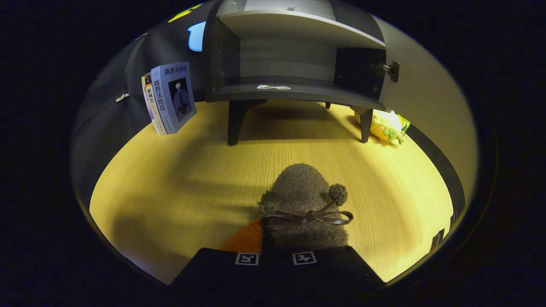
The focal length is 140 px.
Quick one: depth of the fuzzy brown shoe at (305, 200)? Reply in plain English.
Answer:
The depth at the fuzzy brown shoe at (305, 200) is 13.0cm.
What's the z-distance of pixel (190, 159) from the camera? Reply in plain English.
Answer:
Relative to the camera, pixel (190, 159) sits at a depth of 25.0cm.
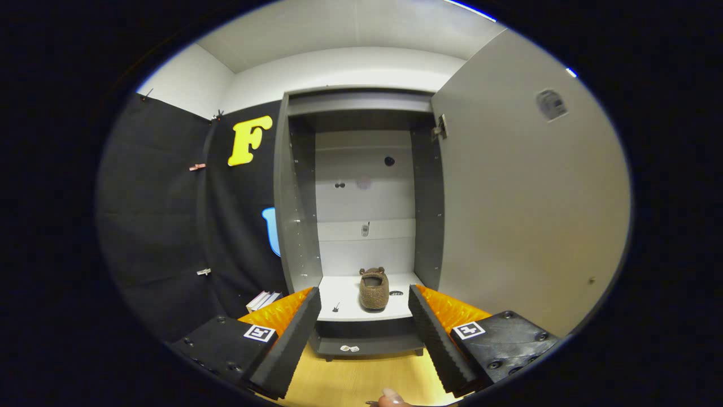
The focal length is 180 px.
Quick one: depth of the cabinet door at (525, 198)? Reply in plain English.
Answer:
The depth at the cabinet door at (525, 198) is 17.5cm.
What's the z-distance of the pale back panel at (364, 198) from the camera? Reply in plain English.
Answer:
Relative to the camera, the pale back panel at (364, 198) sits at a depth of 63.1cm.
